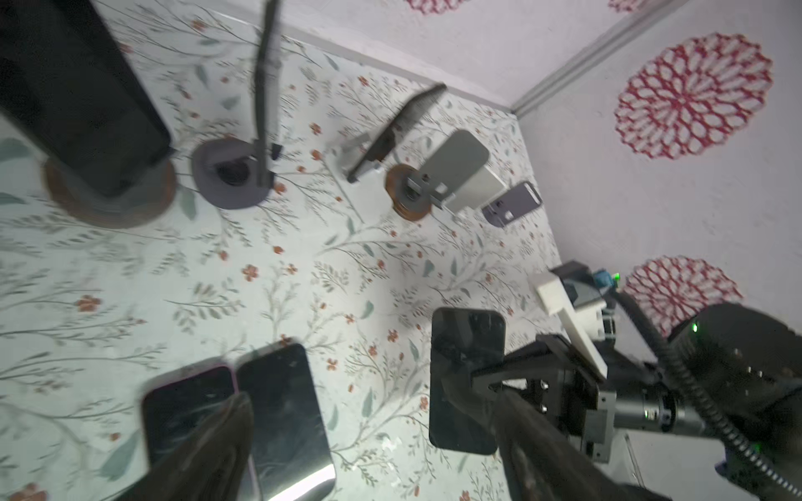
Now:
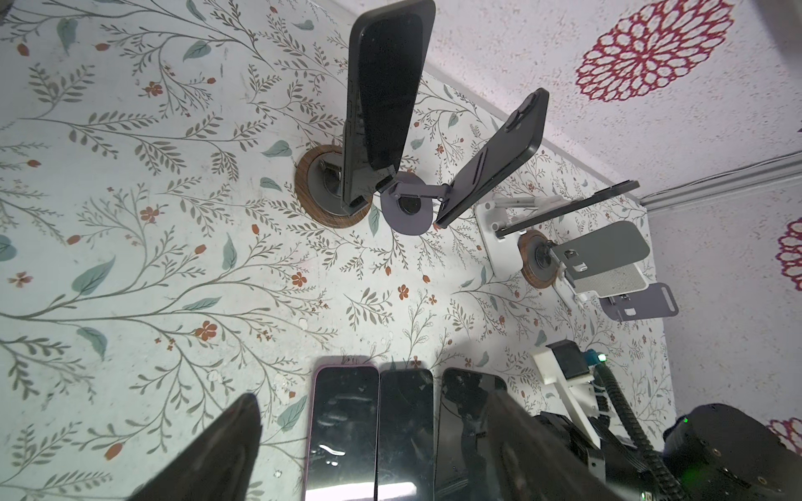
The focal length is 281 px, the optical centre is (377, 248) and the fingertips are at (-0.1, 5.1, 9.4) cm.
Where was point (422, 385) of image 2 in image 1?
[292, 361]
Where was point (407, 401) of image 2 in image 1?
[276, 384]
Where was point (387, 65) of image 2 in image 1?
out of view
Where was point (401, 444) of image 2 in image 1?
[280, 430]
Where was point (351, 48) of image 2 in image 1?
out of view
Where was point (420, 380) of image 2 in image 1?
[290, 358]
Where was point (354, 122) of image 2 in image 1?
out of view
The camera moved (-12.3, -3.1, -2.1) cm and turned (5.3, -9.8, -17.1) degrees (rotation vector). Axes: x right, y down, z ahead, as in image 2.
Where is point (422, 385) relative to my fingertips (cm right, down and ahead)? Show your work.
In image 1: (292, 361)
Lens distortion: small
With the camera's turn undone = (292, 361) rotated by (-5.3, 9.8, 17.1) degrees = (307, 363)
Disparity in x = 307 - 422 = -115 px
Pixels from centre = 307 - 377 = -70 px
Depth = (focal length * move right - pixels from centre * move ahead) / disparity = (281 * (-12.3) - (-70) * (-2.1)) / (-115) = (-3456.3 - 147) / (-115) = -3603.3 / (-115) = 31.3 cm
Right of the camera ≈ 5.0 cm
Down from the camera ≈ 14.4 cm
From the fingertips = (right, down, depth) - fingertips = (5.0, 14.4, 31.3) - (-0.1, 5.1, 9.4) = (5.1, 9.3, 21.9) cm
Would closing now pinch that exact spot? no
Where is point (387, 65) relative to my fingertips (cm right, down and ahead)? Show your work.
In image 1: out of view, so can't triangulate
Depth by eye ≈ 17.9 cm
Right of the camera ≈ 0.7 cm
Down from the camera ≈ -10.9 cm
From the fingertips = (right, down, depth) - fingertips = (0.7, -10.9, 17.9) - (-0.1, 5.1, 9.4) = (0.8, -16.0, 8.5) cm
Would closing now pinch that exact spot? no
